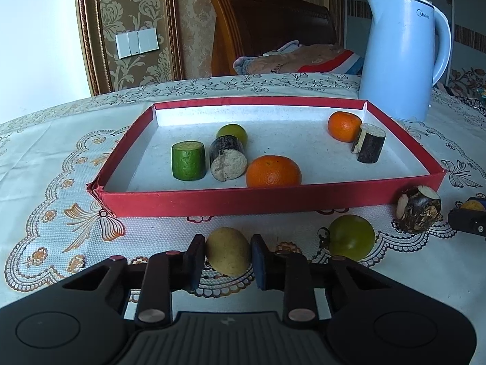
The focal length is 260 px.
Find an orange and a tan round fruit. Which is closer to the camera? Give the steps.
Orange: at (274, 173), depth ~ 18.8 cm
Tan round fruit: at (228, 251), depth ~ 13.7 cm
Compare the depths: 13.7 < 18.8
Closer: tan round fruit
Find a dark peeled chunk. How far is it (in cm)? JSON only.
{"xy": [417, 208], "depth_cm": 15.3}
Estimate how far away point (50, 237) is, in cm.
18.4
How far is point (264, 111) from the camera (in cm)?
33.7
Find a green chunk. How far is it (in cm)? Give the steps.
Location: (189, 160)
Edges: (171, 161), (205, 160)
Size in the image = sqrt((205 - 171)**2 + (161 - 160)**2) = 34 px
Real size ~ 3.2 cm
Depth = focal length * real size / size in the image = 260 * 3.2 / 34 = 24.5 cm
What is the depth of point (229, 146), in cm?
22.5
